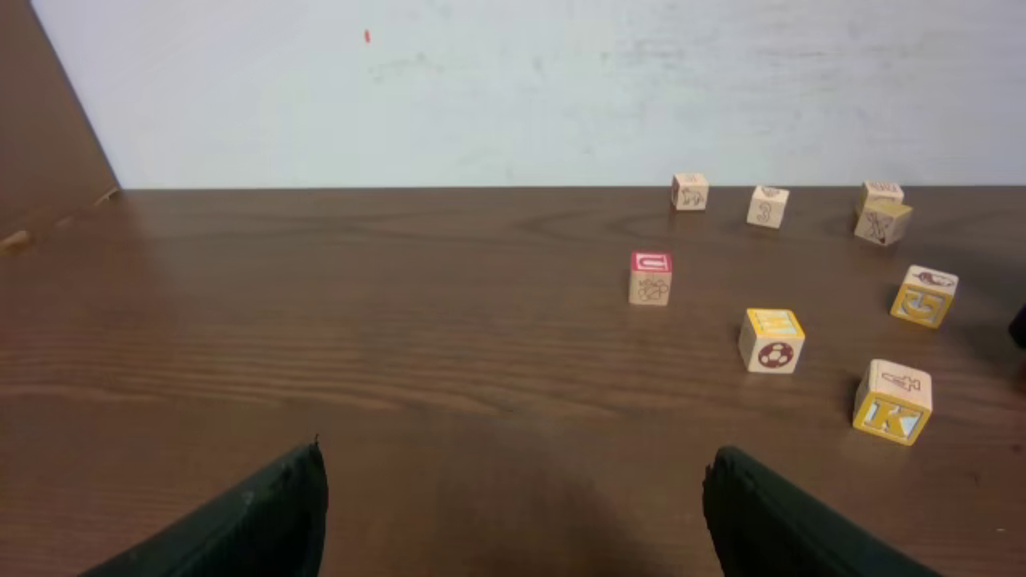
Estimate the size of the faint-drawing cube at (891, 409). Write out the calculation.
Physical size ≈ 4.1 cm
Endpoints: (883, 436), (905, 367)
Apparent size = √((905 - 883)² + (436 - 367)²) = 72 px
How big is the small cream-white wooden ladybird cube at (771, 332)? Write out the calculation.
Physical size ≈ 4.1 cm
Endpoints: (771, 310), (771, 372)
Apparent size = 372 - 310 = 62 px
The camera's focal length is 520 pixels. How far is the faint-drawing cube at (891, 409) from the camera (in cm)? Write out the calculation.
Distance = focal length · physical size / apparent size = 520 · 4.1 / 72 = 29.6 cm
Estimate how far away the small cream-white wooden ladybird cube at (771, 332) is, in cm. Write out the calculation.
Distance = focal length · physical size / apparent size = 520 · 4.1 / 62 = 34.4 cm
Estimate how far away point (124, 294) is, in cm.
45.3
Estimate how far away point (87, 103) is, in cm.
59.4
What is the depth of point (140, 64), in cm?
56.5
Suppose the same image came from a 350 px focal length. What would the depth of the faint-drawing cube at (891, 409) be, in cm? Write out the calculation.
Distance = focal length · physical size / apparent size = 350 · 4.1 / 72 = 19.9 cm
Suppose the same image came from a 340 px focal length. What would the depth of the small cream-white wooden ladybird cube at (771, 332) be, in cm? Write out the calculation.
Distance = focal length · physical size / apparent size = 340 · 4.1 / 62 = 22.5 cm
